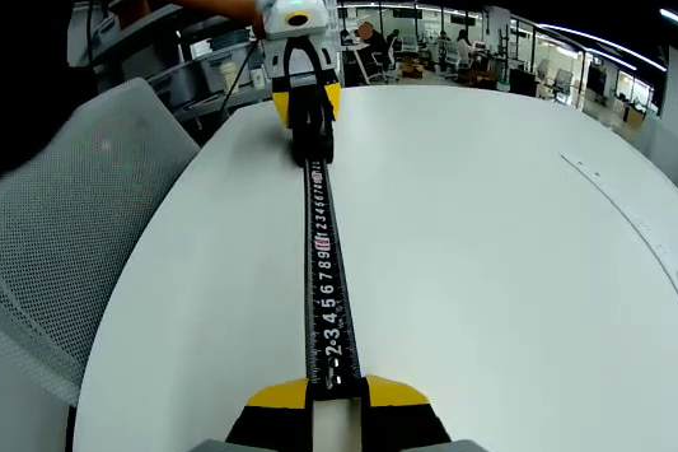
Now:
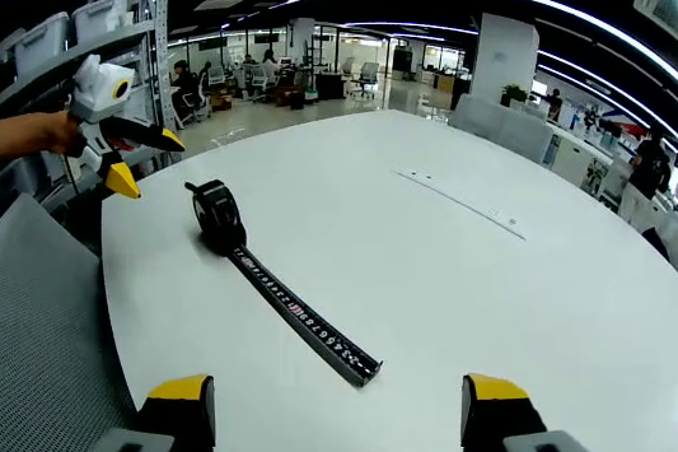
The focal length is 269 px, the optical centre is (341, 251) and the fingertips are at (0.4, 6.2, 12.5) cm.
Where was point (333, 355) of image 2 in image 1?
[312, 323]
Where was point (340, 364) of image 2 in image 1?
[312, 342]
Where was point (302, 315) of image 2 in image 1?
[323, 251]
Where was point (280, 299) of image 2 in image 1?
[314, 224]
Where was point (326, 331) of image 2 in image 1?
[335, 287]
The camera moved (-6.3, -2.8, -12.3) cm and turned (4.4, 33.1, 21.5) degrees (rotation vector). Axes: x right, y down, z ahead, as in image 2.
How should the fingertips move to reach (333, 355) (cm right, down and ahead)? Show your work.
In image 1: (312, 323)
Lens distortion: small
Without the rotation = (312, 323) rotated by (-4.4, -33.1, -21.5) degrees = (169, 408)
Disparity in x = 169 − 333 = -164 px
Pixels from centre = 169 − 341 = -172 px
Depth = (focal length × move right − pixels from centre × move ahead) / disparity = (269 × (-6.3) − (-172) × (-12.3)) / (-164) = (-1694.7 − 2115.6) / (-164) = -3810.3 / (-164) = 23.2 cm
Right of the camera ≈ -0.6 cm
Down from the camera ≈ 9.4 cm
Offset = (right, down, depth) − fingertips = (-0.6, 9.4, 23.2) − (0.4, 6.2, 12.5) = (-1.0, 3.2, 10.7) cm
Between the fingers? no
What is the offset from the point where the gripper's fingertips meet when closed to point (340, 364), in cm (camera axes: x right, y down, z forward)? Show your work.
In image 1: (312, 342)
Lens distortion: small
Without the rotation = (312, 342) rotated by (-4.4, -33.1, -21.5) degrees = (178, 430)
Disparity in x = 178 − 340 = -162 px
Pixels from centre = 178 − 341 = -163 px
Depth = (focal length × move right − pixels from centre × move ahead) / disparity = (269 × (-6.3) − (-163) × (-12.3)) / (-162) = (-1694.7 − 2004.9) / (-162) = -3699.6 / (-162) = 22.8 cm
Right of the camera ≈ -0.1 cm
Down from the camera ≈ 10.2 cm
Offset = (right, down, depth) − fingertips = (-0.1, 10.2, 22.8) − (0.4, 6.2, 12.5) = (-0.5, 4.0, 10.3) cm
Between the fingers? no
